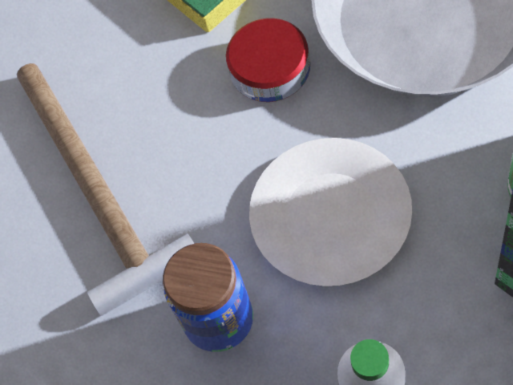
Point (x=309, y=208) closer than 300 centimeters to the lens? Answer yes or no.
Yes

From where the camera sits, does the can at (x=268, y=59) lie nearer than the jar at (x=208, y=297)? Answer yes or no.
No

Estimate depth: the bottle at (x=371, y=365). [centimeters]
85.0 centimeters

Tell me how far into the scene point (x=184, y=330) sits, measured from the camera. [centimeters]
98.2 centimeters

